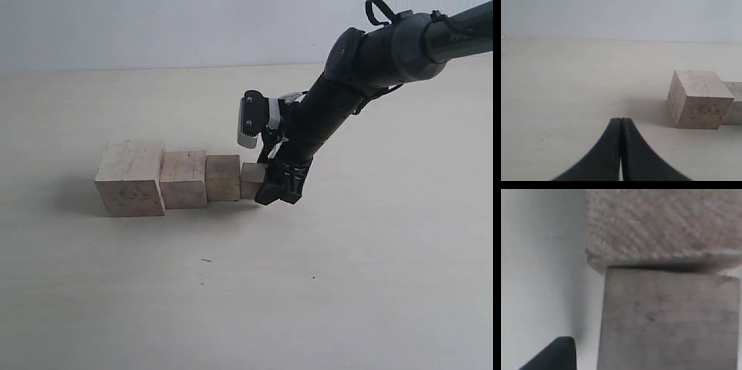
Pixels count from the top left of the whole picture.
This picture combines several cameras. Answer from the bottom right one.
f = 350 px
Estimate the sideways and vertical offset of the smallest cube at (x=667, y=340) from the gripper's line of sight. right: 0 centimeters, up: 2 centimeters
